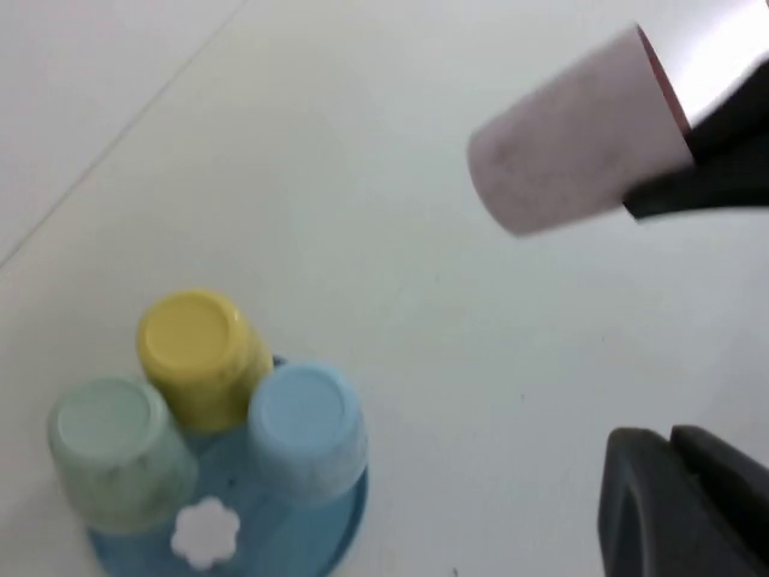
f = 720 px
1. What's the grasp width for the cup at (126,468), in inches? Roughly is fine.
About 3 inches.
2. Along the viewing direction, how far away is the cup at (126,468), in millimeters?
385 millimeters from the camera.
